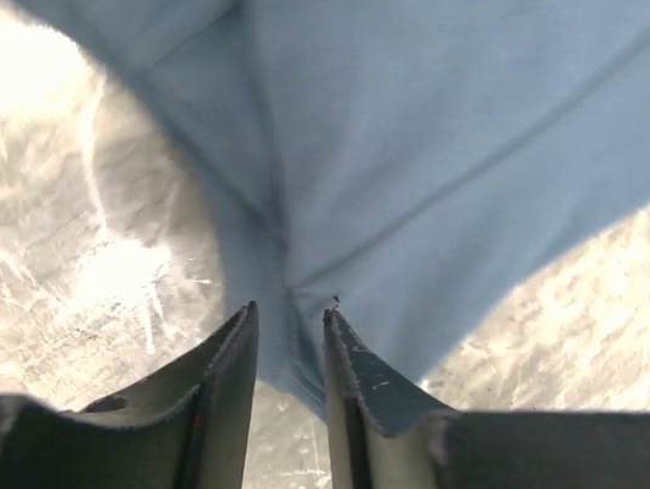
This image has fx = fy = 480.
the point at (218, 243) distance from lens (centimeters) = 19.5
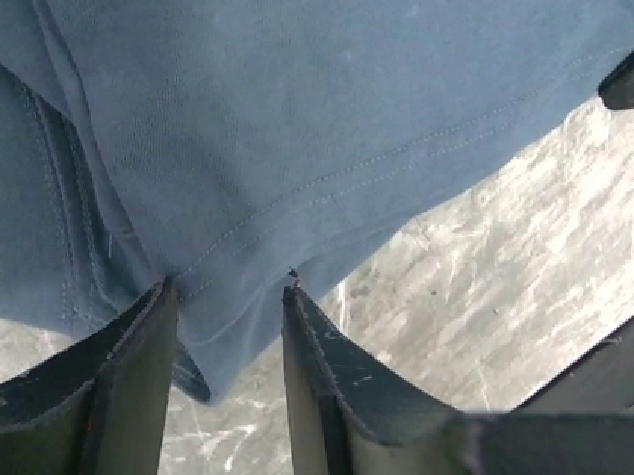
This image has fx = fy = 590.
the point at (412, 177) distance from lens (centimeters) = 19.1
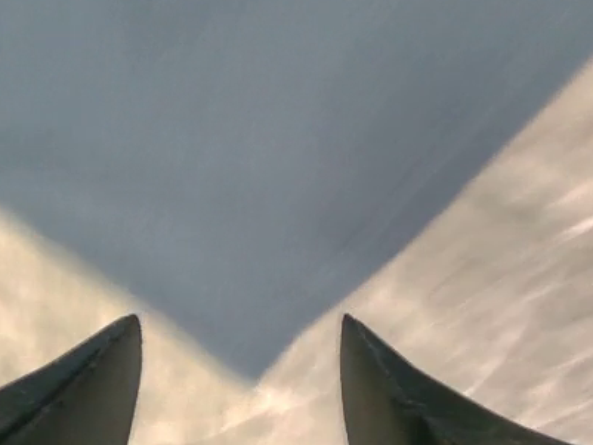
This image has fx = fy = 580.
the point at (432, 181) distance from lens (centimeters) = 23.7
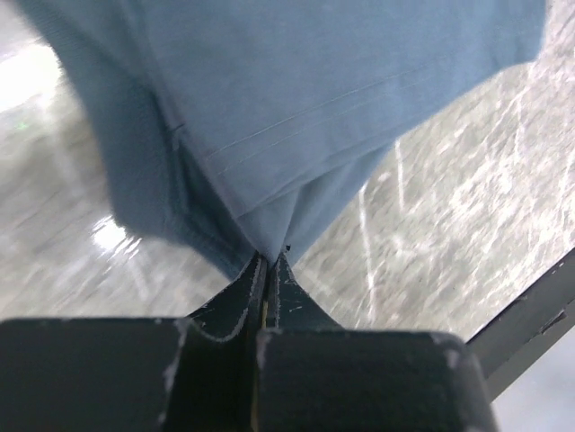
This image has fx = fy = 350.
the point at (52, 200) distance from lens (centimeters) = 14.5
